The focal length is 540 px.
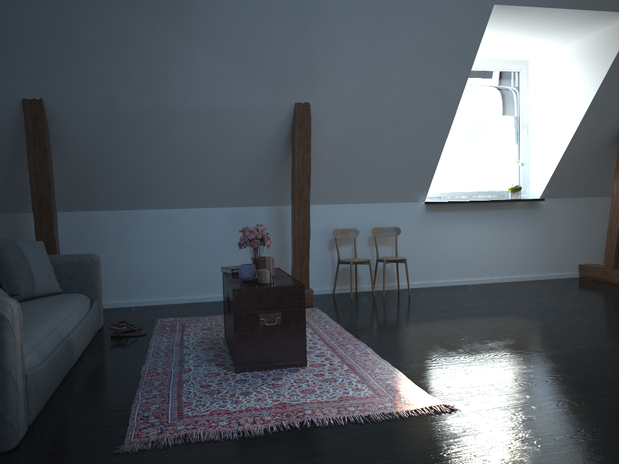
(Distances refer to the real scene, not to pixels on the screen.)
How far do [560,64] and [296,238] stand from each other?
3.50m

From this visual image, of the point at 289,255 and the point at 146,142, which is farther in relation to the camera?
the point at 289,255

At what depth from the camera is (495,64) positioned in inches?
246

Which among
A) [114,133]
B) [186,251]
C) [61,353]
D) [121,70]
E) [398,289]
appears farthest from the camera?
[398,289]

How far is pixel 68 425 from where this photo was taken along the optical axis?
2405mm

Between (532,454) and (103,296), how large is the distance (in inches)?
169

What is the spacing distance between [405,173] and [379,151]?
45 cm

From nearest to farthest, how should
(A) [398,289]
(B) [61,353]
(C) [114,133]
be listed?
(B) [61,353] → (C) [114,133] → (A) [398,289]

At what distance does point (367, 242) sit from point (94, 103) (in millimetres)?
3014

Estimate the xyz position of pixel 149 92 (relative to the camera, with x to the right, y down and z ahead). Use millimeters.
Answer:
(-1329, -1154, 4441)

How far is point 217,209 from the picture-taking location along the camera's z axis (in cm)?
543

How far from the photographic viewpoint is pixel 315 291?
5688 millimetres

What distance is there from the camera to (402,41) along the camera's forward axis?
456 centimetres

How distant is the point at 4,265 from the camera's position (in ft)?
12.1

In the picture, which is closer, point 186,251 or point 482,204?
point 186,251

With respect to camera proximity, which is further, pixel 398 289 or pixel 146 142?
pixel 398 289

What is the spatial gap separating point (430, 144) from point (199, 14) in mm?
2540

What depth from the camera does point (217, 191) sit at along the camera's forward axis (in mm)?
5292

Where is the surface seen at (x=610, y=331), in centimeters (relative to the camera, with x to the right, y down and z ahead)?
(213, 71, 379)

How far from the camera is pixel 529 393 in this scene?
264 cm

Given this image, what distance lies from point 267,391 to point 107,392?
2.79 feet

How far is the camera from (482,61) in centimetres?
622

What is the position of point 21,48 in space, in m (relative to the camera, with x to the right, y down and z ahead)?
(-2.16, -1.37, 4.01)
